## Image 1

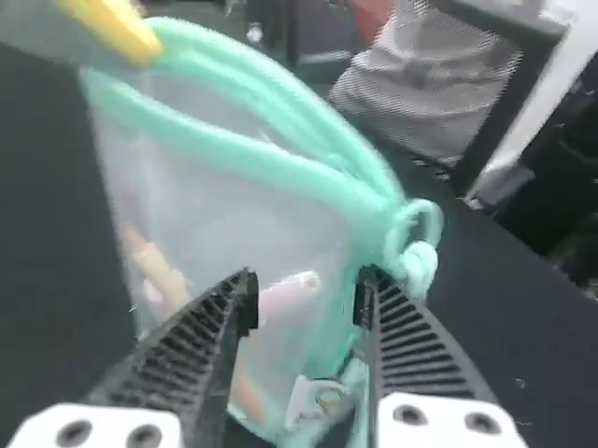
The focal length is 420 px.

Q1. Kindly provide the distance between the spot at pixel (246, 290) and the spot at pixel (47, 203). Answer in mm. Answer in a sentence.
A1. Between the spot at pixel (246, 290) and the spot at pixel (47, 203), the distance is 296 mm.

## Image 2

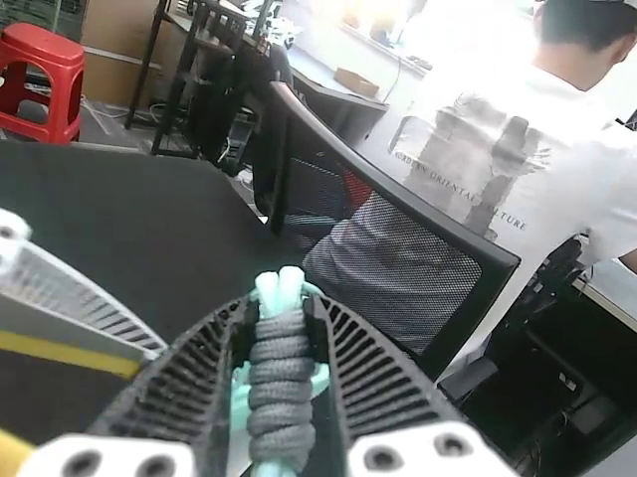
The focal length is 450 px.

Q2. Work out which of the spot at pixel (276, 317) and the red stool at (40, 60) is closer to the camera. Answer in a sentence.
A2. Comparing how far the spot at pixel (276, 317) and the red stool at (40, 60) are from the camera, the nearer is the spot at pixel (276, 317).

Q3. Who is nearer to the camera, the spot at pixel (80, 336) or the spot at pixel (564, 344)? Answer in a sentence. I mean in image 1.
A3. Of the spot at pixel (564, 344) and the spot at pixel (80, 336), the one nearer the lens is the spot at pixel (80, 336).

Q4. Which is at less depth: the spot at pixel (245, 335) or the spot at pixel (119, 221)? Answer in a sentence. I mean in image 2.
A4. Out of the spot at pixel (245, 335) and the spot at pixel (119, 221), closest to the camera is the spot at pixel (245, 335).

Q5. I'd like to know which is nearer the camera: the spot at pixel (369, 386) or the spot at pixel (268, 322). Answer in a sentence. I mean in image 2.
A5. Of the spot at pixel (369, 386) and the spot at pixel (268, 322), the camera is closer to the spot at pixel (369, 386).

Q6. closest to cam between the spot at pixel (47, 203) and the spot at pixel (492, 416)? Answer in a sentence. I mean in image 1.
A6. Out of the spot at pixel (47, 203) and the spot at pixel (492, 416), closest to the camera is the spot at pixel (492, 416).

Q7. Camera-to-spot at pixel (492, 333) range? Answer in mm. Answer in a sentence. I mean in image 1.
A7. The depth of the spot at pixel (492, 333) is 352 mm.

